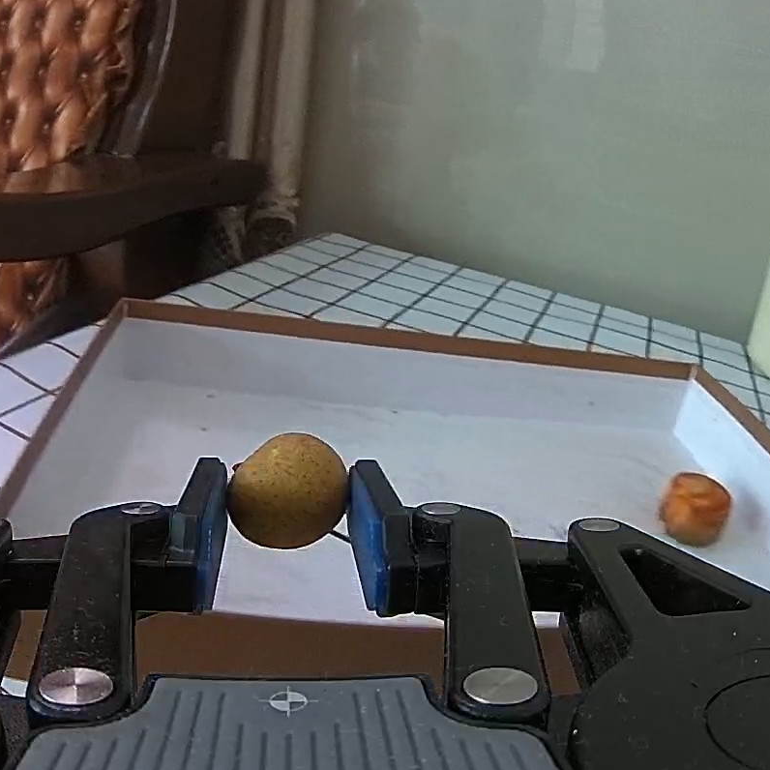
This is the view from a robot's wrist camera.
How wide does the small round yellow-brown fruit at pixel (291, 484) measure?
24 millimeters.

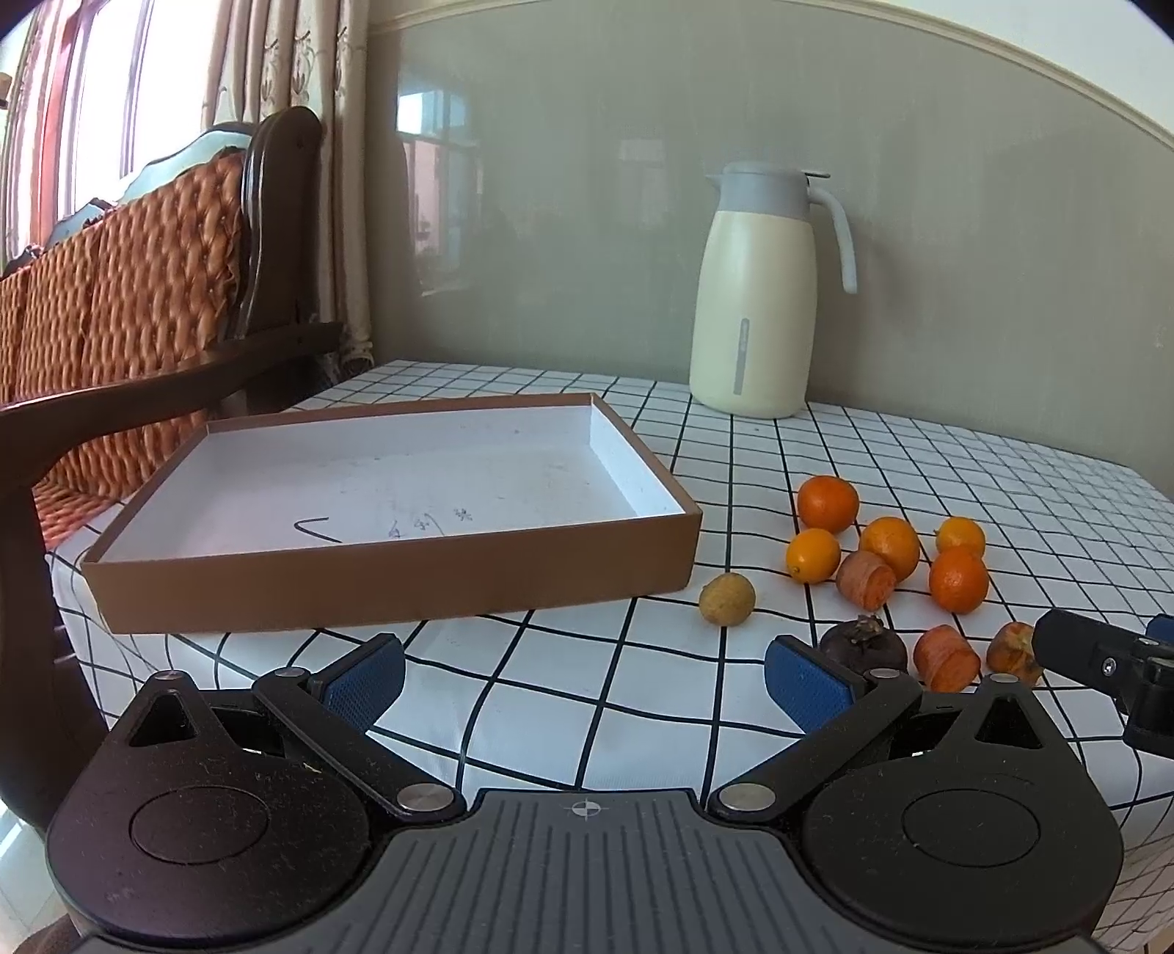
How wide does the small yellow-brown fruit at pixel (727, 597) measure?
27 millimeters.

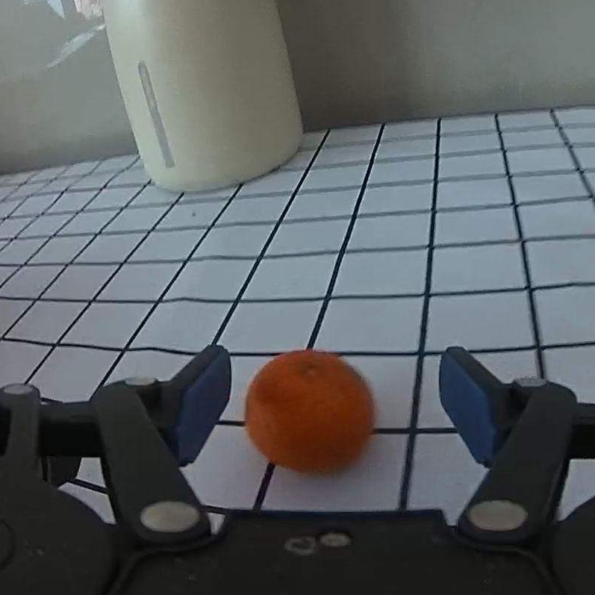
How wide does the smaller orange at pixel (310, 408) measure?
39 millimeters.

